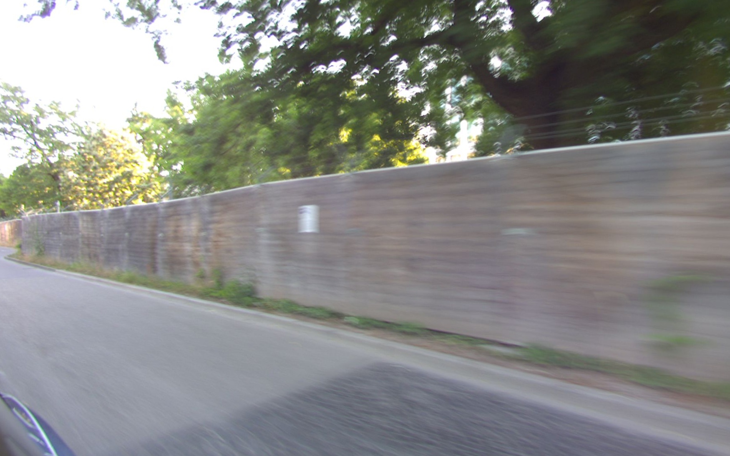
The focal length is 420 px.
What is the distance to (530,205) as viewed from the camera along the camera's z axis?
4393mm

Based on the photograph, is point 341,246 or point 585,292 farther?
point 341,246

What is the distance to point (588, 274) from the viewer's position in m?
4.02

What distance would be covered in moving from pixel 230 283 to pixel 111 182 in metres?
18.3

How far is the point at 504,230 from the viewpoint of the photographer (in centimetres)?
461

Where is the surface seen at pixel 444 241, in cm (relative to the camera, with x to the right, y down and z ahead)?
(97, 16, 511)

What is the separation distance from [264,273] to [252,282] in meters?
0.45

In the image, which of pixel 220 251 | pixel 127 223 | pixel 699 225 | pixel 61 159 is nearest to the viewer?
pixel 699 225

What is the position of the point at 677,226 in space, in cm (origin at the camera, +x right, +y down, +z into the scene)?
(271, -1, 358)

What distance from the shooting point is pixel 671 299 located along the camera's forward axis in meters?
3.59

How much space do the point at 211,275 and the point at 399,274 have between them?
5.10 meters

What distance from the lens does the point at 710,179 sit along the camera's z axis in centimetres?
342

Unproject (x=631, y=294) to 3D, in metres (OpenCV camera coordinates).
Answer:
(2.45, 0.60, 3.80)

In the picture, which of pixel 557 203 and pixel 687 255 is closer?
pixel 687 255

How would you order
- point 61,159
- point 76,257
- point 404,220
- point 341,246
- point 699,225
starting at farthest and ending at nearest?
point 61,159, point 76,257, point 341,246, point 404,220, point 699,225

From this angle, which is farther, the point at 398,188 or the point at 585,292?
the point at 398,188

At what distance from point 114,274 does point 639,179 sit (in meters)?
12.8

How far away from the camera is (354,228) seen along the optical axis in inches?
237

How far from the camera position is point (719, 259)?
11.1ft

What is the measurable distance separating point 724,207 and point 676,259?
21.0 inches

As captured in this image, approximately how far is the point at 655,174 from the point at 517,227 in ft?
4.38

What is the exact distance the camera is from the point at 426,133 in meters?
11.0

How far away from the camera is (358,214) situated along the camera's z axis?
19.6ft
